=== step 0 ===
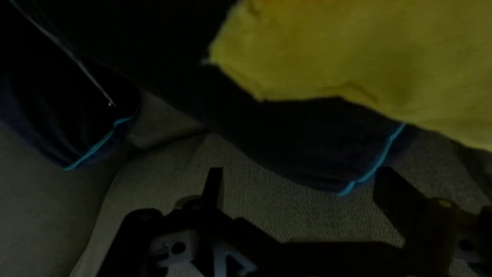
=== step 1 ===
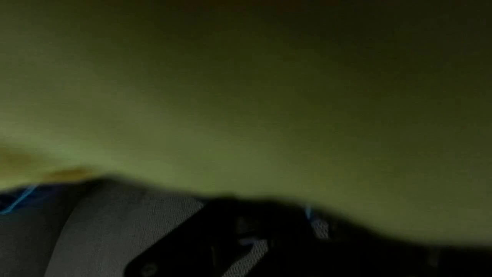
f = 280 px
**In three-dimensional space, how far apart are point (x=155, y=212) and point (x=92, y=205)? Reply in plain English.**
About 17.2 cm apart.

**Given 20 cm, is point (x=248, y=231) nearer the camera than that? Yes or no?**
yes

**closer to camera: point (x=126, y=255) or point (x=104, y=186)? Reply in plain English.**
Point (x=126, y=255) is the nearer one.

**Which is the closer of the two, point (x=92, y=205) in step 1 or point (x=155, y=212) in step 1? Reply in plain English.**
The nearer one is point (x=155, y=212) in step 1.

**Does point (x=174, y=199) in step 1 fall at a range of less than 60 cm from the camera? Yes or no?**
yes

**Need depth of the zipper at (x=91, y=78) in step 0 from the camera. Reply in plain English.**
Approximately 39.3 cm.

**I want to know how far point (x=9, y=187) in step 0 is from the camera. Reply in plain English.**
The camera is 43.2 cm from point (x=9, y=187) in step 0.

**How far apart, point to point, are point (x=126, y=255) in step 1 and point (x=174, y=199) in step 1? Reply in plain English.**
~8.8 cm

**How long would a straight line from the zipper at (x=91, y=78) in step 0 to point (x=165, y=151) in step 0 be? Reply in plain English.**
My estimate is 16.5 cm.

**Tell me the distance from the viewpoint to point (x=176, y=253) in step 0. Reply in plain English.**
It's about 11.4 cm away.

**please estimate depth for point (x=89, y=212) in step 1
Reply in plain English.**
44.2 cm from the camera.

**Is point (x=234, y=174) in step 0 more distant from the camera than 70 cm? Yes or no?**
no

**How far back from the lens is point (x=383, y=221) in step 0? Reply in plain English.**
Roughly 26.3 cm.

